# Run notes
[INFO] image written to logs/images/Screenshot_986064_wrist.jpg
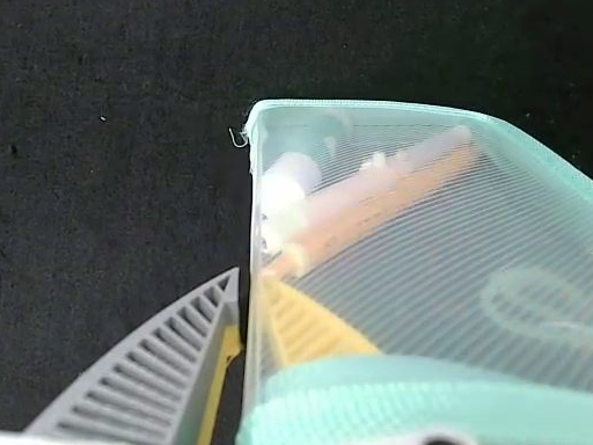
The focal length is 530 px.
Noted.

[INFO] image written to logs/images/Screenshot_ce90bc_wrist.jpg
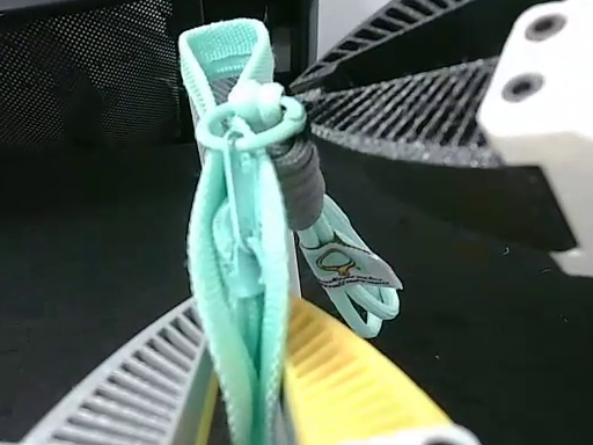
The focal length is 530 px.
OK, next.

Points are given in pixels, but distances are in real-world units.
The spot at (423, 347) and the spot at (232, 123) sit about two hundred forty-seven millimetres from each other.
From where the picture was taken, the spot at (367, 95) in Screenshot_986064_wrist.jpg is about two hundred thirty-nine millimetres away.
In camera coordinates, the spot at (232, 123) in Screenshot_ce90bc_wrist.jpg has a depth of one hundred sixteen millimetres.
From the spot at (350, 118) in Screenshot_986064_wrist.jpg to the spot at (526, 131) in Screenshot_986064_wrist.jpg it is eighty-five millimetres.
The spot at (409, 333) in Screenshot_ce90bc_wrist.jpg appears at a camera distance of three hundred thirty-two millimetres.
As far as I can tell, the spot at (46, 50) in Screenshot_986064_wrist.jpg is two hundred twenty-five millimetres from the camera.
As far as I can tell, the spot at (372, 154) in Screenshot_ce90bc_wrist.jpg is ninety-nine millimetres from the camera.
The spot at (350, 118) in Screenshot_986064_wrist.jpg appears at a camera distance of two hundred twenty-four millimetres.
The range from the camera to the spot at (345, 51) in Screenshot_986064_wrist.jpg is two hundred thirty-three millimetres.
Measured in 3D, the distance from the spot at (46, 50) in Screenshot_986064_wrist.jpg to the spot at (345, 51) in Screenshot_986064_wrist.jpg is one hundred thirty-two millimetres.
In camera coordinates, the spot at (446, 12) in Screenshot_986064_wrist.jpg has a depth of two hundred thirty-one millimetres.
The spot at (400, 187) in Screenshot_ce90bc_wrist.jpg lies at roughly ninety-nine millimetres from the camera.
